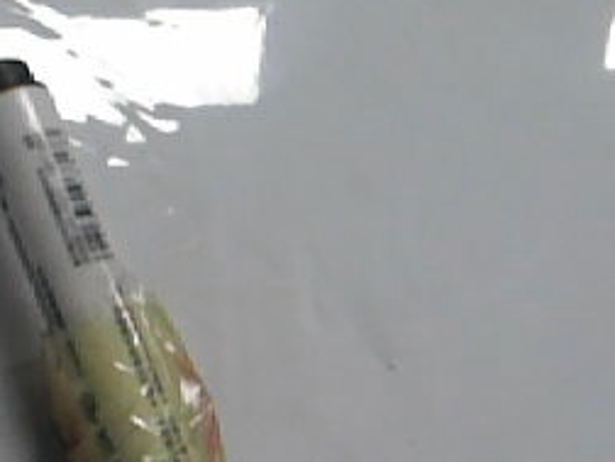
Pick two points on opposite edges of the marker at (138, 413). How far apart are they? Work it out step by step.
Physical size ≈ 2.9 cm
Edges: (66, 450), (204, 381)
Size in pixels = √((204 − 66)² + (450 − 381)²) = 154 px
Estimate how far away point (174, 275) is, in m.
0.240
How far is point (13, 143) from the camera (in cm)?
20.9
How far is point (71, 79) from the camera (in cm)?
24.1
